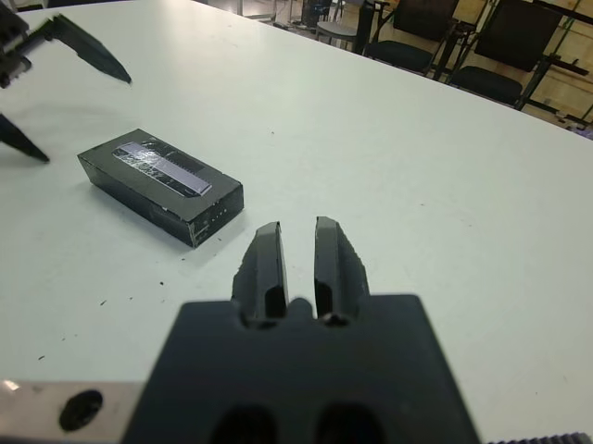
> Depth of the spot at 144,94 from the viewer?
34.1 cm
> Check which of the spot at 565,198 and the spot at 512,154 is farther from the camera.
the spot at 512,154
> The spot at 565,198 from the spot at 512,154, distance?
9.2 cm
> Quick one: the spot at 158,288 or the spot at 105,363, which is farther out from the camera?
the spot at 158,288
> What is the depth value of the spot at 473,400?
15.4 cm
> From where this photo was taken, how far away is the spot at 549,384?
16.6 cm
